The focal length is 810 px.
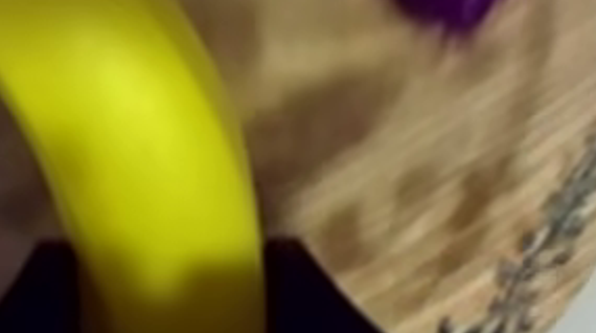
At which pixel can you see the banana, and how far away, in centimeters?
[99,91], 10.4 centimeters

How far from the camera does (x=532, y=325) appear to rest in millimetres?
262

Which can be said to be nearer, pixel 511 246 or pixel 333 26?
pixel 333 26

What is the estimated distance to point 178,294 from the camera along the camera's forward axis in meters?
0.11

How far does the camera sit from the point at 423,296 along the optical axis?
25.3 cm

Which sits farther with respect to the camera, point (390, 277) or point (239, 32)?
point (390, 277)

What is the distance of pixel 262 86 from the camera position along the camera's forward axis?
22.8 cm

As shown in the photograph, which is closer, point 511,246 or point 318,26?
point 318,26

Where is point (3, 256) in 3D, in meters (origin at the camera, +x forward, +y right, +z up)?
(0.220, -0.084, -0.027)

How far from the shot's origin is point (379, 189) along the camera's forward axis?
24.4 centimetres

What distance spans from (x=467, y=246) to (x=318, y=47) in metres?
0.08

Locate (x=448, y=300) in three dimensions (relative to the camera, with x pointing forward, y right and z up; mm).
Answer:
(254, 49, -43)

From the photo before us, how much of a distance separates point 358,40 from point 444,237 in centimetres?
6.7

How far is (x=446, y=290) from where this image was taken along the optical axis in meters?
0.25

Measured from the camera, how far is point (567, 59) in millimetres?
242

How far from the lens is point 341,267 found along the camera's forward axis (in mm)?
248

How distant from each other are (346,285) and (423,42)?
7.7 cm

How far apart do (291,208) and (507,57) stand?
0.08m
